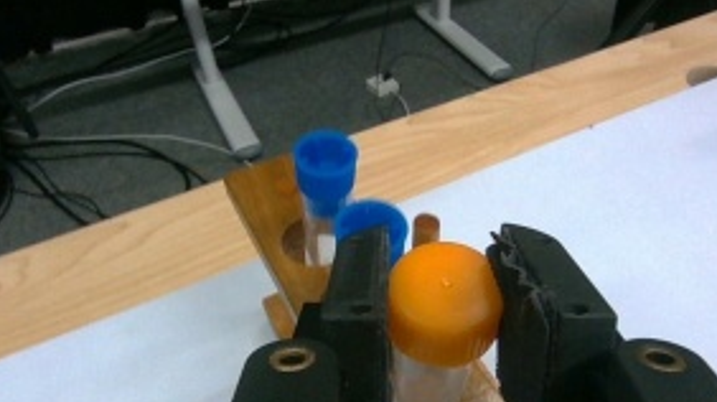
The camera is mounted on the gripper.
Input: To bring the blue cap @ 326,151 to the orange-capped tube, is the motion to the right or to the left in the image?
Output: right
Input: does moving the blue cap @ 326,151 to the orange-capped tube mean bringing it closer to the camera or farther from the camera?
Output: closer
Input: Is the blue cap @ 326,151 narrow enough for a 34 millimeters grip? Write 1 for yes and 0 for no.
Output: 1
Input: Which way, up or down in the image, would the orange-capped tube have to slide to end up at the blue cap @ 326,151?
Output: up
